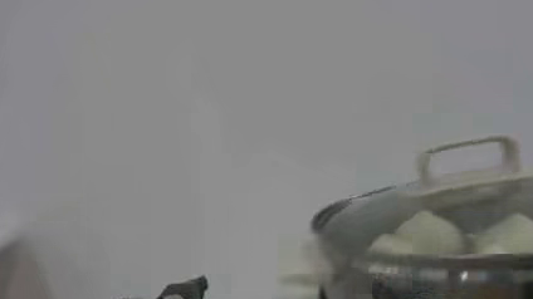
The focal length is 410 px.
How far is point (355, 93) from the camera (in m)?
0.710
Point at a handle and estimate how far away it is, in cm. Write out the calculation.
Location: (511, 148)
Opposite edges: (418, 167), (518, 154)
Span in the image = sqrt((518 - 418)**2 + (167 - 154)**2) = 101 px
Physical span ~ 18.1 cm
Distance = focal length * physical span / span in the image = 410 * 18.1 / 101 = 73.5 cm
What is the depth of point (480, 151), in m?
0.728
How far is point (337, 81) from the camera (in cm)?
70.6
